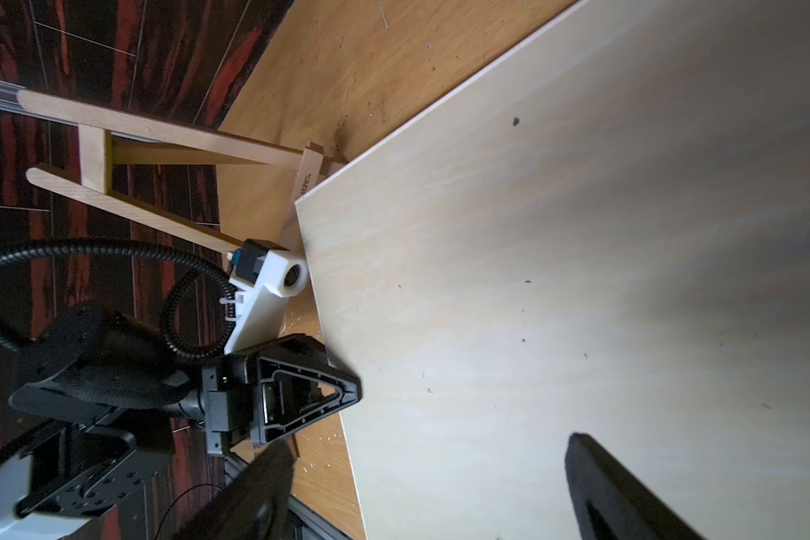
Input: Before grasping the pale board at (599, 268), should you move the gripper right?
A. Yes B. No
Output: A
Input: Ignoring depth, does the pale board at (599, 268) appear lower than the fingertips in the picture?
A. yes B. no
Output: B
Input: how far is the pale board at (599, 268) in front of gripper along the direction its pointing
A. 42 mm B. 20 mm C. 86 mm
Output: C
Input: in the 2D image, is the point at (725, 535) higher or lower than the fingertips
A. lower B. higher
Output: A
